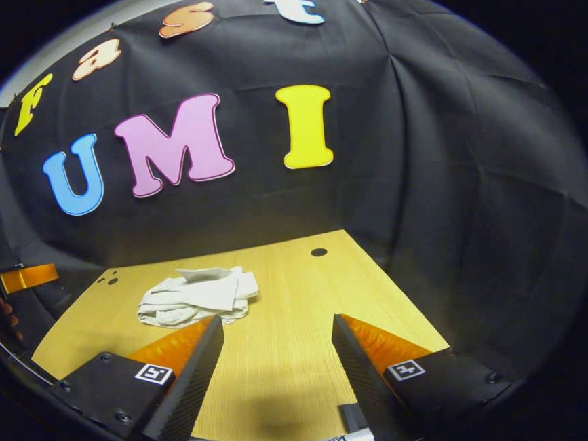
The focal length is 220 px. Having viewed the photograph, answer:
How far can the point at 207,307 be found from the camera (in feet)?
1.482

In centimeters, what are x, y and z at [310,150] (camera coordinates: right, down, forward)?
(5.7, -25.2, 66.1)

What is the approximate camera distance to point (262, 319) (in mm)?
453

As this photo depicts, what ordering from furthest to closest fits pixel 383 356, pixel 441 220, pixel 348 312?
1. pixel 441 220
2. pixel 348 312
3. pixel 383 356

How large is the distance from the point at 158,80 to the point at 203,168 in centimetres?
37.5

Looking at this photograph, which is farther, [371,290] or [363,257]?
[363,257]

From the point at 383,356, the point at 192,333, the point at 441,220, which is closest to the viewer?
the point at 383,356

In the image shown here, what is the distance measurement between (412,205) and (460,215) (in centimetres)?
19.1

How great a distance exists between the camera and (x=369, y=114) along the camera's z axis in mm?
624

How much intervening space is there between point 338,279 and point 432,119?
2.134 feet

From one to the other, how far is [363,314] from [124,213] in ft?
2.808

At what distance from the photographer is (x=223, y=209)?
71.2cm

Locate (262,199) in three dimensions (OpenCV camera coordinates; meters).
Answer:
(-0.106, -0.079, 0.720)

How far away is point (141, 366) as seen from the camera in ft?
0.183

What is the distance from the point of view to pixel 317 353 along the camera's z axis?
1.094 feet

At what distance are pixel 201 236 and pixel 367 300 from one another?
0.611 m

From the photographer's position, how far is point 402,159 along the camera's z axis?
2.241 feet

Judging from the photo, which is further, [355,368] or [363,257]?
[363,257]

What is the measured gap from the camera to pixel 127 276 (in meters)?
0.698

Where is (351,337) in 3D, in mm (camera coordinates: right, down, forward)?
(36, 77, 108)

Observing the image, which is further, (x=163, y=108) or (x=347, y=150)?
(x=347, y=150)

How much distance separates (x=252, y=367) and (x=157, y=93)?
2.732 feet

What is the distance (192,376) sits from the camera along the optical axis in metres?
0.065
